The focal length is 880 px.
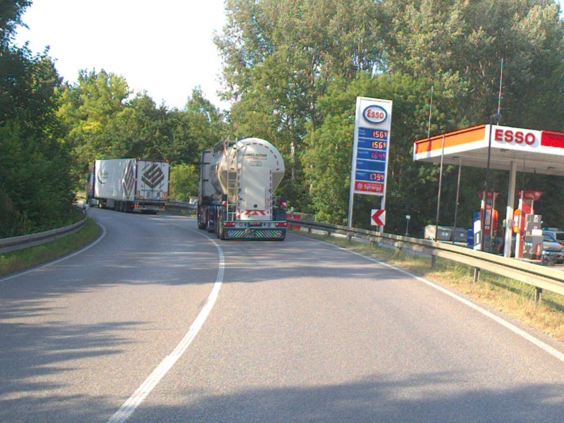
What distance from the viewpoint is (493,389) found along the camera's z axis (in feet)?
24.1

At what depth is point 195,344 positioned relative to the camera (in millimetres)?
9611

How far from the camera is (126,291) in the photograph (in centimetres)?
1529

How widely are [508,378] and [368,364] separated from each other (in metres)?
1.40

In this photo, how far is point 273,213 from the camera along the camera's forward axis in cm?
3328

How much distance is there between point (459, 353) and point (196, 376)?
2912 millimetres

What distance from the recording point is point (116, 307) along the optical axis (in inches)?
519

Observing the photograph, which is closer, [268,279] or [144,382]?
[144,382]

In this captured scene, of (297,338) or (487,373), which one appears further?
(297,338)

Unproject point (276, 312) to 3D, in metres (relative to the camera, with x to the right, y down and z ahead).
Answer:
(-0.08, 1.37, 12.59)

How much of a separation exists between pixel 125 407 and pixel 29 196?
2533 centimetres

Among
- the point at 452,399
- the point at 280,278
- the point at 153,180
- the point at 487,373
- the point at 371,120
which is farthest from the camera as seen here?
the point at 153,180

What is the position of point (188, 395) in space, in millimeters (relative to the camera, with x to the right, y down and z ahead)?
(-733, 1391, 7090)

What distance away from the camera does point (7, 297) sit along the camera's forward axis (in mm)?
14344

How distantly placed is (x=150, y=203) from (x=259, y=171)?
35.4m

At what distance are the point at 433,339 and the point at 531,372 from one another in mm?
2216

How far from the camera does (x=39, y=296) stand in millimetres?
14654

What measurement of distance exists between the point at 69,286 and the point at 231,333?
261 inches

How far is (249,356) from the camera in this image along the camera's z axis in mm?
9000

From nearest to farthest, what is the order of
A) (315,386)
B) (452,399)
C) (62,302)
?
(452,399) < (315,386) < (62,302)

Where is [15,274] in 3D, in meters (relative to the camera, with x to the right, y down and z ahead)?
(-5.51, 1.25, 18.92)

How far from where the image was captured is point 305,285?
54.4ft

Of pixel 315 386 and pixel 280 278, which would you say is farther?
pixel 280 278
